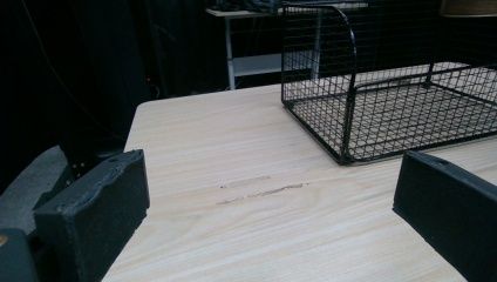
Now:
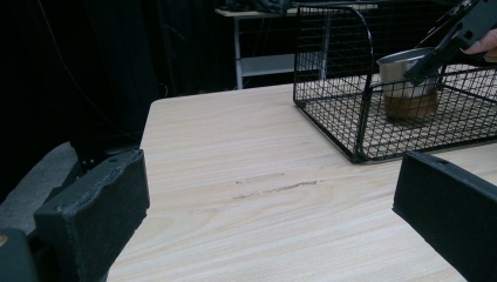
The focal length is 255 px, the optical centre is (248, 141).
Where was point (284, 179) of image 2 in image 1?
[269, 182]
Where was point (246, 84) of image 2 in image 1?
[239, 84]
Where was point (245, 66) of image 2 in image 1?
[237, 66]
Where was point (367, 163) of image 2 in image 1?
[354, 165]
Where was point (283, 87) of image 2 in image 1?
[273, 87]
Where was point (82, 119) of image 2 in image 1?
[71, 122]
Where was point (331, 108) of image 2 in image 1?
[317, 109]
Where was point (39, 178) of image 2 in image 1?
[27, 183]
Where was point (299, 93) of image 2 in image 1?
[286, 93]
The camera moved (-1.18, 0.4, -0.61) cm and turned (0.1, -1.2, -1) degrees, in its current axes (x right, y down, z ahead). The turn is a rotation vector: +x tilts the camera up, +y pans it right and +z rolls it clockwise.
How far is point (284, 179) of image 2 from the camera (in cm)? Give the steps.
In image 1: (269, 182)
Lens distortion: small
With the camera's turn undone = (269, 182) rotated by (-0.1, 1.2, 1) degrees = (274, 183)
Disparity in x = 274 - 284 = -10 px
Pixels from centre = 274 - 248 = 26 px
Depth = (focal length * move right - pixels from centre * move ahead) / disparity = (255 * (-1.18) - 26 * (-0.61)) / (-10) = (-300.9 - (-15.86)) / (-10) = -285.04 / (-10) = 28.5 cm
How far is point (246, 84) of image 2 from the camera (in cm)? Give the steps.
In image 1: (239, 84)
Lens distortion: small
With the camera's turn undone = (239, 84) rotated by (-0.1, 1.2, 1) degrees = (245, 84)
Disparity in x = 245 - 246 = -1 px, too small to triangulate
Depth by eye: about 245.7 cm
